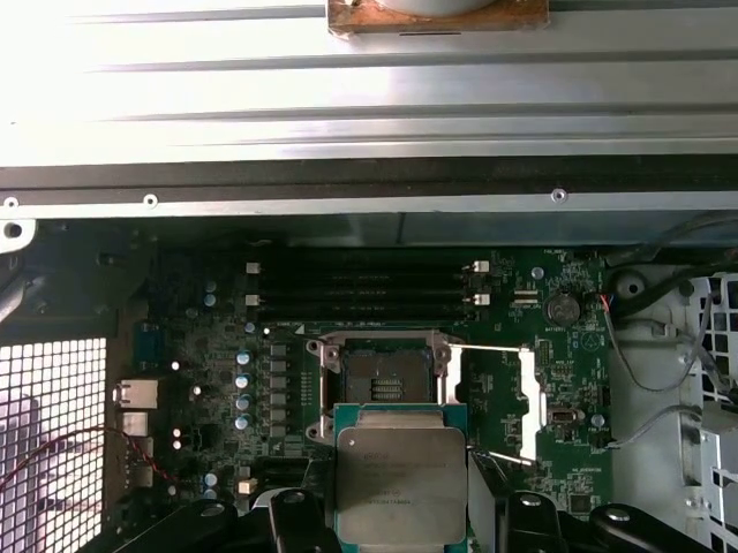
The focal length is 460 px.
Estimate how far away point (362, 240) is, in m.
0.285
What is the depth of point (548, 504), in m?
0.105
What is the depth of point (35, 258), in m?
0.179
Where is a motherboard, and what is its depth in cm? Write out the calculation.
Position in the image: (265, 342)
Opposite edges: (158, 380), (608, 382)
Span in pixels = sqrt((608 - 158)^2 + (382 - 380)^2) = 450 px
True span: about 28.2 cm
Depth = focal length * true span / span in pixels = 460 * 28.2 / 450 = 28.8 cm
